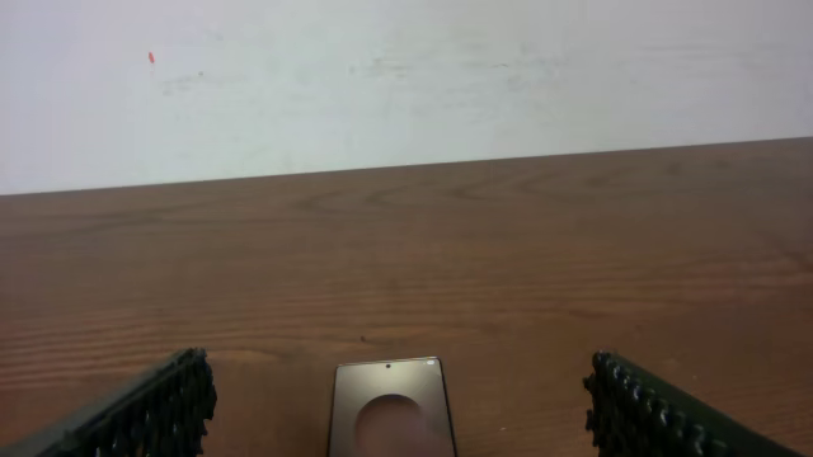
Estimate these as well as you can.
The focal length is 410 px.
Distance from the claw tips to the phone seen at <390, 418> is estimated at 19.5 centimeters.
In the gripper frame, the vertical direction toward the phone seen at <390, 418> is down.
